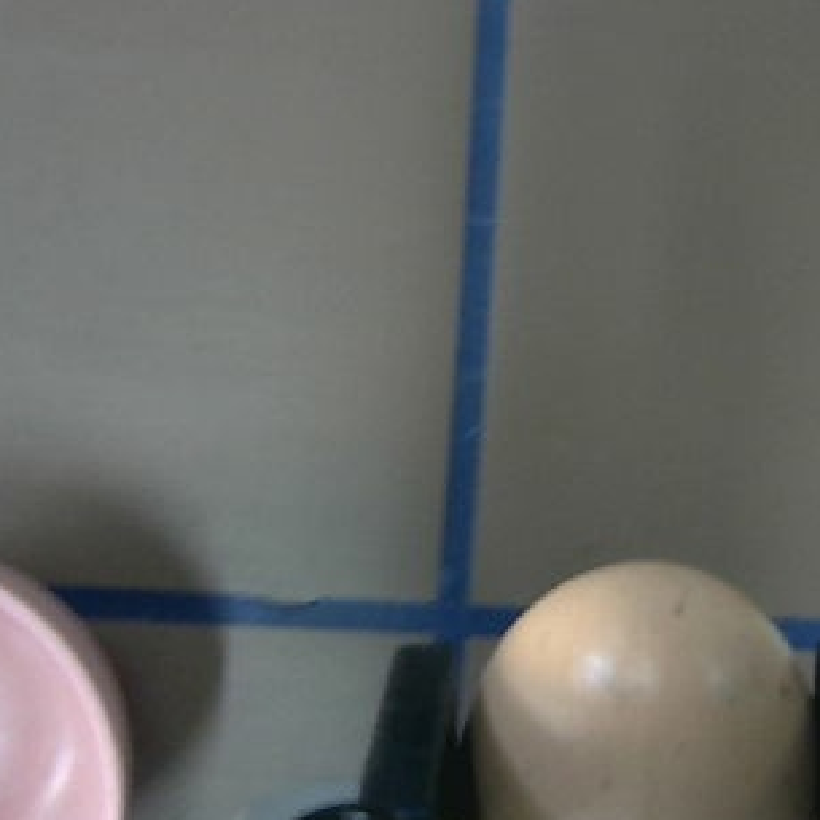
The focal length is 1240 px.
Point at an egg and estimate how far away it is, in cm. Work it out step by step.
Position in the image: (641, 738)
Endpoints: (466, 738), (813, 738)
Span in the image = 813 − 466 = 347 px
Actual span ≈ 4.0 cm
Depth = focal length × actual span / span in the image = 1240 × 4.0 / 347 = 14.3 cm
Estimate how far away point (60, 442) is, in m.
0.377
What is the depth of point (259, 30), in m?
0.375
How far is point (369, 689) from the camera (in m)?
0.382
